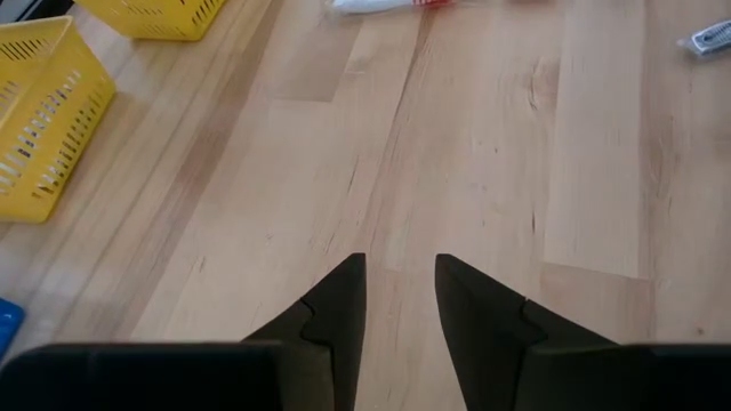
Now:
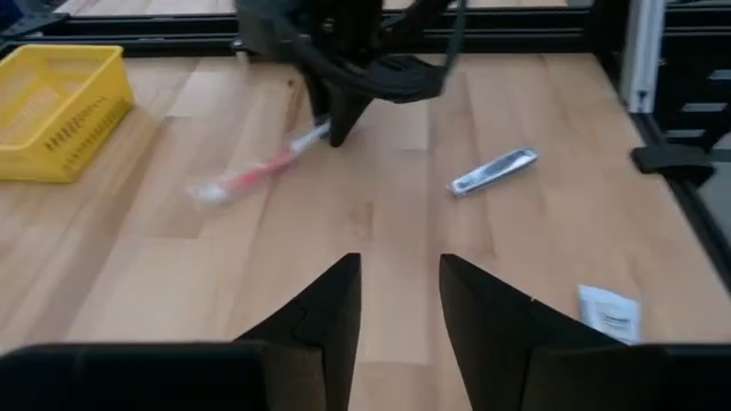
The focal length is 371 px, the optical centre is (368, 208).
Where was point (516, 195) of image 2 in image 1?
out of view
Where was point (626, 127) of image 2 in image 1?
out of view
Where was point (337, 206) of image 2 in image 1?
[507, 68]
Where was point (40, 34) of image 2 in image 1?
out of view
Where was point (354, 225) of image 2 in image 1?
[531, 93]
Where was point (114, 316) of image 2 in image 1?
[248, 180]
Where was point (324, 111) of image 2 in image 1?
out of view
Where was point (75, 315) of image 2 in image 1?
[211, 175]
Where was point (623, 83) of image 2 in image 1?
out of view
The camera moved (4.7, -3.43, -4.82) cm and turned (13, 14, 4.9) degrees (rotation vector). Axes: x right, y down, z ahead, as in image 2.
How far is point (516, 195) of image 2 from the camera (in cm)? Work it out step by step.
Match in image 1: out of view, so can't triangulate
Estimated depth ≈ 30.4 cm
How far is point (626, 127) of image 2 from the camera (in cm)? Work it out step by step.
Match in image 1: out of view, so can't triangulate
Estimated depth ≈ 34.8 cm
